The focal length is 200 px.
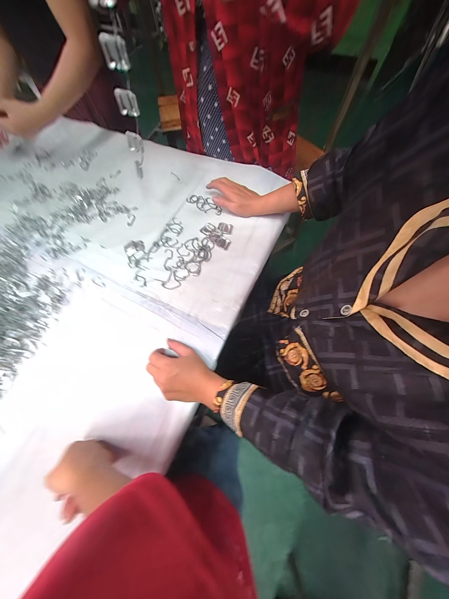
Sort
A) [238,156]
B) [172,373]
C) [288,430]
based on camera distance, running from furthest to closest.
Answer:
[238,156]
[172,373]
[288,430]

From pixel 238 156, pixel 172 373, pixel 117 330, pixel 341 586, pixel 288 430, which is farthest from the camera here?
pixel 341 586

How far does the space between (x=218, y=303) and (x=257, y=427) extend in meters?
0.23

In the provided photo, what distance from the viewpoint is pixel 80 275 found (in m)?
0.46

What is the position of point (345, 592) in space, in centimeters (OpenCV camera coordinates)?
(54.0, 130.2, 88.3)

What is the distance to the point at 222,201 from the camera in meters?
0.48

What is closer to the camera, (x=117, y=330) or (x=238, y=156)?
(x=117, y=330)

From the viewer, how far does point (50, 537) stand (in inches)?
11.65

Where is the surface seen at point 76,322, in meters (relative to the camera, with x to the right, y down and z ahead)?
(-0.320, 0.050, 0.428)

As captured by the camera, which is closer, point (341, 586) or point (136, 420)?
point (136, 420)

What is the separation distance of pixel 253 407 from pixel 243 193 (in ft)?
1.48

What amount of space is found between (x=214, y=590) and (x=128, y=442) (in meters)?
0.29

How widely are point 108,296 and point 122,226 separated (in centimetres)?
19.7

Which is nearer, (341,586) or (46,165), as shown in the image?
(46,165)

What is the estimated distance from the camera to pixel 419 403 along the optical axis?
0.16 m

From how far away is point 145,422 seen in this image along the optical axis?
347 millimetres

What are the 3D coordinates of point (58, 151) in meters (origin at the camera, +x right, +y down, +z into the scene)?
(-0.519, -0.464, 0.622)

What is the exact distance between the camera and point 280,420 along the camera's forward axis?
0.25 meters

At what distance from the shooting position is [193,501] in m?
0.30

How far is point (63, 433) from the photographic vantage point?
0.35 metres

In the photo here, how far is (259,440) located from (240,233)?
0.42 metres

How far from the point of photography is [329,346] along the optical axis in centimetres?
24.1

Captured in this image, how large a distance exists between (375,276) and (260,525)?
1.25 metres
